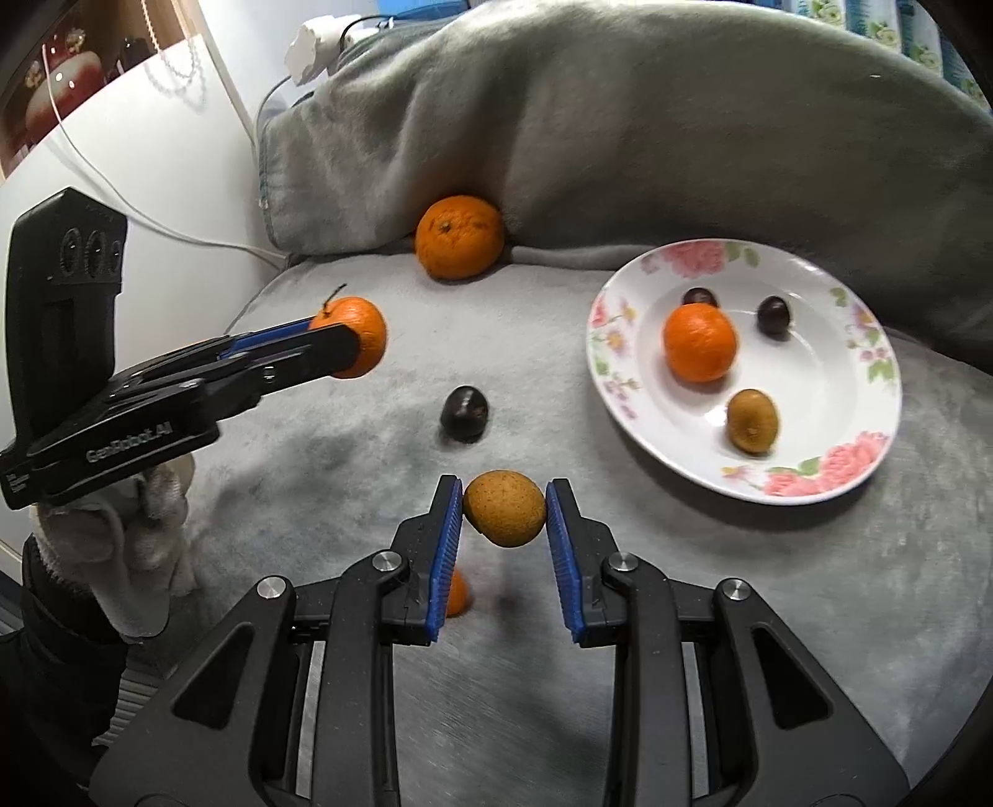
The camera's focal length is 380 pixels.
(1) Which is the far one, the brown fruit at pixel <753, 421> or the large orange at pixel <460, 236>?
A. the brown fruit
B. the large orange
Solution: B.
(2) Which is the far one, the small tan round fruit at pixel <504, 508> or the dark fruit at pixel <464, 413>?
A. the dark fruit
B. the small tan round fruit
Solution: A.
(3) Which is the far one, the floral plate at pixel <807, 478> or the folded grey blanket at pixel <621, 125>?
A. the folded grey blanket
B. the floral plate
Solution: A.
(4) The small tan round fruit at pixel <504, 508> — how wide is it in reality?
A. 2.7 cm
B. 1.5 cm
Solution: A.
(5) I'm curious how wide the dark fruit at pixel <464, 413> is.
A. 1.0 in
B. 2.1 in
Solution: A.
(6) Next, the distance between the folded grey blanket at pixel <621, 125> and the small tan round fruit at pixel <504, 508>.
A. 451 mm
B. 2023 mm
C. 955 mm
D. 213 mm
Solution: D.
